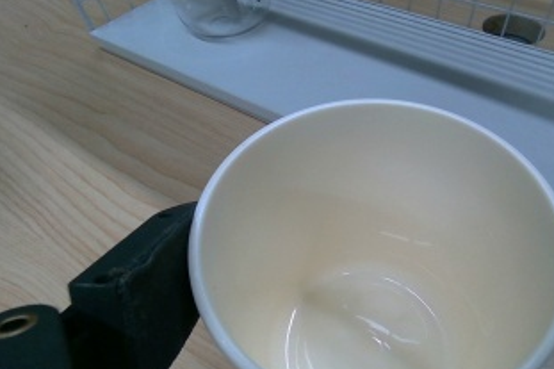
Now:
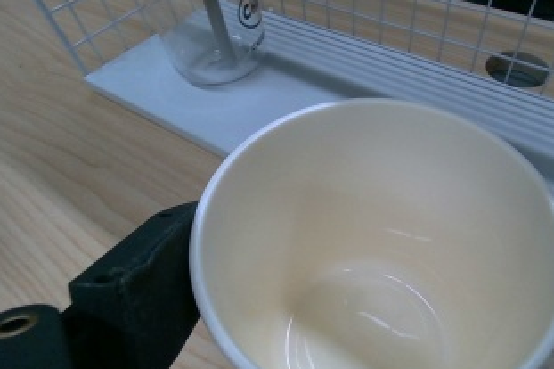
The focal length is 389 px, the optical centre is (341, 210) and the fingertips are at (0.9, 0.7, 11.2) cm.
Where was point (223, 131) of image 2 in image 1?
[227, 78]
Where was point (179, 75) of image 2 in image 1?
[184, 28]
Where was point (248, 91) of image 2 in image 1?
[252, 44]
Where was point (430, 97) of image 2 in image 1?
[430, 47]
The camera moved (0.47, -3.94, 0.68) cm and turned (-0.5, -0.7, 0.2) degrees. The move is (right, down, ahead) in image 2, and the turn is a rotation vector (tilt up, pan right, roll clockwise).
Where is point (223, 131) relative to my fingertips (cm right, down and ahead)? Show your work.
In image 1: (227, 78)
Lens distortion: small
Corrected for the turn = (227, 78) rotated by (0.5, 0.7, -0.2) degrees = (231, 75)
Parallax in y = 75 - 131 = -56 px
Pixels from centre = 75 - 210 = -135 px
Depth = (focal length * move down - pixels from centre * move ahead) / parallax = (389 * (-3.94) - (-135) * 0.68) / (-56) = (-1532.66 - (-91.8)) / (-56) = -1440.86 / (-56) = 25.7 cm
Right of the camera = (x - centre x) * depth / focal length = (223 - 341) * 25.7 / 389 = -7.8 cm
Down from the camera = (y - centre y) * depth / focal length = (131 - 210) * 25.7 / 389 = -5.2 cm
Offset = (right, down, depth) - fingertips = (-7.8, -5.2, 25.7) - (0.9, 0.7, 11.2) = (-8.7, -5.9, 14.5) cm
If I closed now, would that point be between the fingertips? no
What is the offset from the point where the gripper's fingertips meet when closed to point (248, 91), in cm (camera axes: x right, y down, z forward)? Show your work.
In image 1: (252, 44)
Lens distortion: small
Corrected for the turn = (252, 44) rotated by (0.5, 0.7, -0.2) degrees = (256, 41)
Parallax in y = 41 - 91 = -50 px
Pixels from centre = 41 - 210 = -169 px
Depth = (focal length * move down - pixels from centre * move ahead) / parallax = (389 * (-3.94) - (-169) * 0.68) / (-50) = (-1532.66 - (-114.92)) / (-50) = -1417.74 / (-50) = 28.4 cm
Right of the camera = (x - centre x) * depth / focal length = (248 - 341) * 28.4 / 389 = -6.8 cm
Down from the camera = (y - centre y) * depth / focal length = (91 - 210) * 28.4 / 389 = -8.7 cm
Offset = (right, down, depth) - fingertips = (-6.8, -8.7, 28.4) - (0.9, 0.7, 11.2) = (-7.7, -9.4, 17.2) cm
If I closed now, would that point be between the fingertips? no
